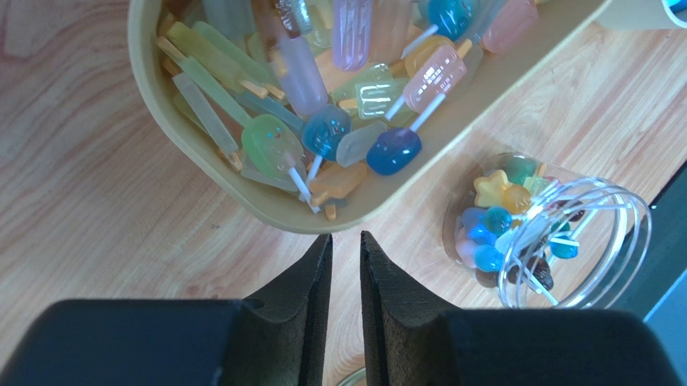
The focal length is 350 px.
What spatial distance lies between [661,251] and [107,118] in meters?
0.43

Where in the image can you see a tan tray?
(242, 193)

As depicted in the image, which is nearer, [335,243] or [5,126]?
[5,126]

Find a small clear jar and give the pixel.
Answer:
(556, 233)

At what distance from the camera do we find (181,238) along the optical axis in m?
0.15

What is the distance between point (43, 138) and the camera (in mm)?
122

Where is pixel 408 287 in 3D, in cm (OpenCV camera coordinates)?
(1.5, 2.3, 8.9)

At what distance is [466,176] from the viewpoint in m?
0.20

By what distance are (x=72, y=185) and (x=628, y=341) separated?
6.49 inches

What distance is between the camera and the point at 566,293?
0.29 m

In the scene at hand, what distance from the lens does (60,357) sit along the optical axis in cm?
3.0

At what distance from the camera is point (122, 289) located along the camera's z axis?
152 millimetres

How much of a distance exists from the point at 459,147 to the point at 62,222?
0.612 feet

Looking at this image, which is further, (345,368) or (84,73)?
(345,368)

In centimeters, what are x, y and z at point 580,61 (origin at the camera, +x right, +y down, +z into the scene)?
(13.8, -8.0, 20.4)

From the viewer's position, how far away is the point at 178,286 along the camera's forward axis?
0.16 metres

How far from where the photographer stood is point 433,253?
0.21 metres

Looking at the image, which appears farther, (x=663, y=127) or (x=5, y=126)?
(x=663, y=127)

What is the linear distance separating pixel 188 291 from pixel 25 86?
0.331 ft
